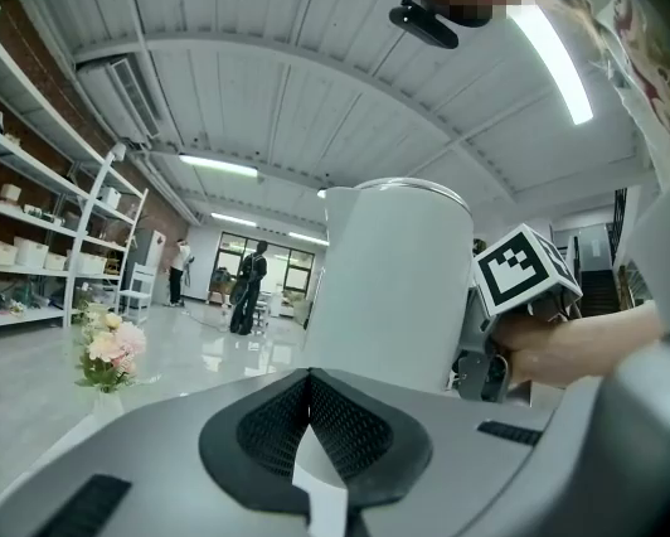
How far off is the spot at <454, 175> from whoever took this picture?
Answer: 2.509 m.
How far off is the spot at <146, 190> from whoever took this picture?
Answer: 2.027 m.
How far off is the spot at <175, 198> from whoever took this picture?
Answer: 3.424 m.
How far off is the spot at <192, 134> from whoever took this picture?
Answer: 2.058 m.
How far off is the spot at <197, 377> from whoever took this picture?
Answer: 1.394 m.
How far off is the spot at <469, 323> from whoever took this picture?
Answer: 0.172 m.
